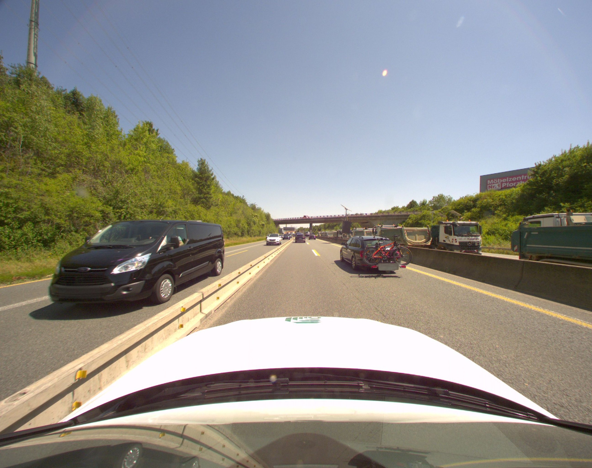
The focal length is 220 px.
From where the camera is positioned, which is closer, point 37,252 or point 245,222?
point 37,252

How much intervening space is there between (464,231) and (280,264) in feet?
54.9

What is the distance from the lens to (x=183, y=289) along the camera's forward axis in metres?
5.82

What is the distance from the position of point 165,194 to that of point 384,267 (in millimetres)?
23569

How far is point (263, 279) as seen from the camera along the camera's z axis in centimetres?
744

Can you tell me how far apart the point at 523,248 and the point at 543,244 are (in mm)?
767

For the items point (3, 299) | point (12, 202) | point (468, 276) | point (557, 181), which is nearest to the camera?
point (3, 299)

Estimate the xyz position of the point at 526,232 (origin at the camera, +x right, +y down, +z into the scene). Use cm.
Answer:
(981, 1, 960)

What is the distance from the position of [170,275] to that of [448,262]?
9.88 m

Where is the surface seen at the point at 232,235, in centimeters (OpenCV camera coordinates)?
(-1332, 65, 4371)

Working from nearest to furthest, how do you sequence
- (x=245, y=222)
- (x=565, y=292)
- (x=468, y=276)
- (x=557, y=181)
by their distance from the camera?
(x=565, y=292) < (x=468, y=276) < (x=557, y=181) < (x=245, y=222)

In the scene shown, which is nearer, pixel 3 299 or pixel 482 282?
pixel 3 299

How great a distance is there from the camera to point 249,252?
18993mm

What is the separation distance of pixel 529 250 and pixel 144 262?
46.3 feet

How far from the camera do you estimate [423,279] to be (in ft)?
24.1

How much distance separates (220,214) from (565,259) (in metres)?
38.1

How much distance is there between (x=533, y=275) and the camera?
5721 millimetres

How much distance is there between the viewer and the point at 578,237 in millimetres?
7803

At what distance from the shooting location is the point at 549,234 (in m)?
8.74

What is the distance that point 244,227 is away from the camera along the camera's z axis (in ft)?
161

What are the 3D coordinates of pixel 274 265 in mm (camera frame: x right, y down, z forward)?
(-1260, 1584, 10929)

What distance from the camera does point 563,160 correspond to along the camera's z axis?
31796 mm

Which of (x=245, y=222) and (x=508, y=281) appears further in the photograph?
(x=245, y=222)
